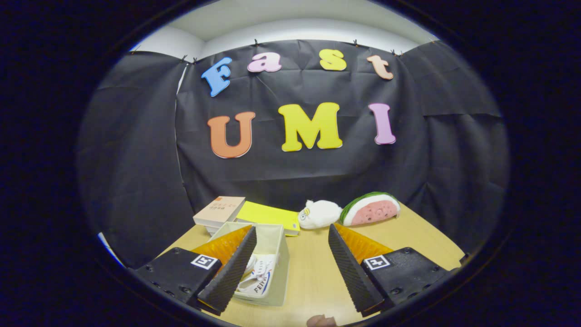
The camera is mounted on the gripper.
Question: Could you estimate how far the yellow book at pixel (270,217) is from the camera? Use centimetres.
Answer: It's about 56.8 centimetres away.

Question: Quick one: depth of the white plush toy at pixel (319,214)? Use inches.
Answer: That's 21.8 inches.

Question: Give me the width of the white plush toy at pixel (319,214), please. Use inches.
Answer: Around 7.1 inches, I'd say.

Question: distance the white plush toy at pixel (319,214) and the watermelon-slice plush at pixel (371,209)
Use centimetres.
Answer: Around 22.6 centimetres, point to point.

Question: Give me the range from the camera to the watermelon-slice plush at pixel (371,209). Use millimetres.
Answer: Looks like 531 millimetres.

